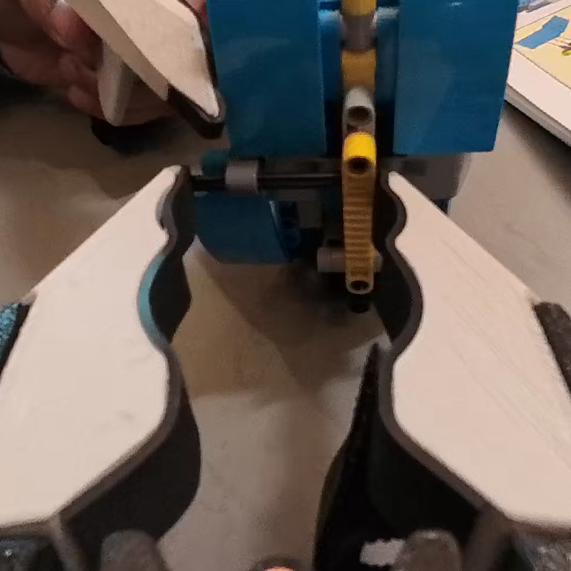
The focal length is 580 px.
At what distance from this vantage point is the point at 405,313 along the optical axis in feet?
0.329

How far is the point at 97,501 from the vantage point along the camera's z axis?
6.7 cm

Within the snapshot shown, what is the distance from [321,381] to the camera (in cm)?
20.0

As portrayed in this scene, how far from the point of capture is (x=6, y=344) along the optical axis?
0.281ft

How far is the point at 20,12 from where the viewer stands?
23.3 centimetres

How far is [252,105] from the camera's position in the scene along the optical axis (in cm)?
13.3

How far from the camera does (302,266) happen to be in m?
0.223
